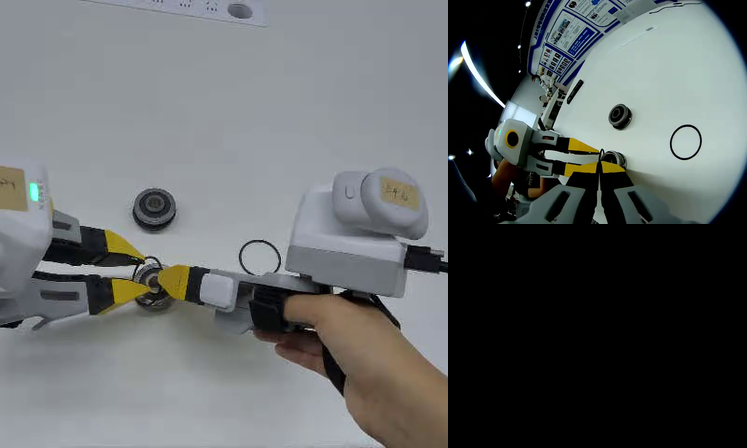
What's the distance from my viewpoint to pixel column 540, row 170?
11.9 cm

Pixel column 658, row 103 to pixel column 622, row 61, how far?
22.0 cm

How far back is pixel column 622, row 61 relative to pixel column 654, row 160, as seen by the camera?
18.2 cm

